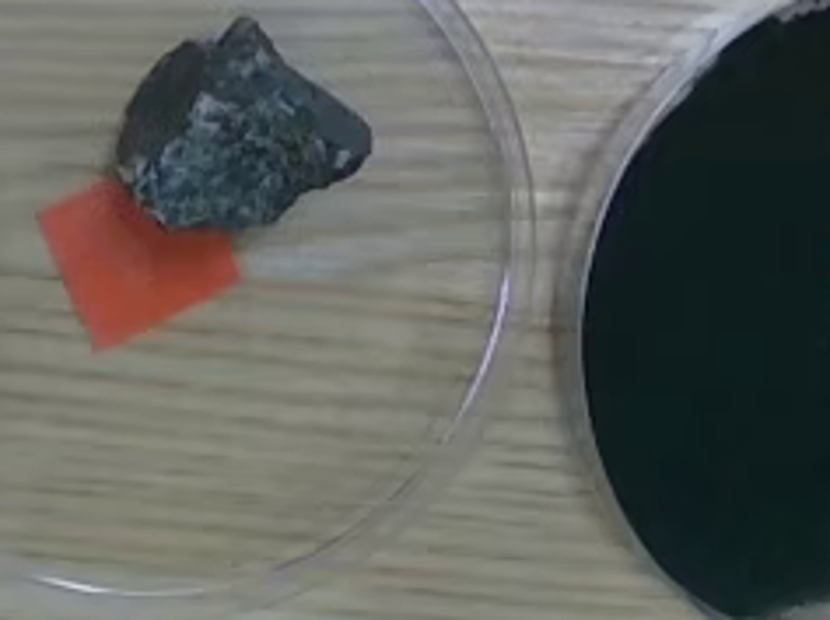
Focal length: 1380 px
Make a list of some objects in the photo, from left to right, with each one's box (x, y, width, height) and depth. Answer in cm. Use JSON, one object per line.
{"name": "orange paper square", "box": [39, 179, 199, 171], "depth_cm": 18.0}
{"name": "dark gray rock", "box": [116, 18, 259, 213], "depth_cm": 16.3}

